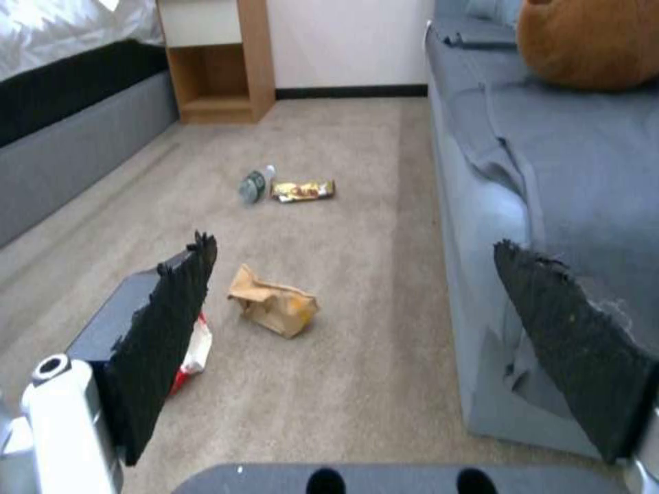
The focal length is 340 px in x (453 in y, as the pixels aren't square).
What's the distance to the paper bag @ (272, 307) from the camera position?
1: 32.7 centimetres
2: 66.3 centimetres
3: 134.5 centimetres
2
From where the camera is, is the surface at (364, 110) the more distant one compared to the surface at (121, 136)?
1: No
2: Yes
2
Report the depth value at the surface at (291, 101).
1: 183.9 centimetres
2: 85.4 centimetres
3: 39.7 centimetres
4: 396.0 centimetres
1
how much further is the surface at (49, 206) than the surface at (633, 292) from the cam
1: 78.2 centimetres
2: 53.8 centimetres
1
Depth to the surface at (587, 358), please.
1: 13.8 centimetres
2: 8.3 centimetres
2
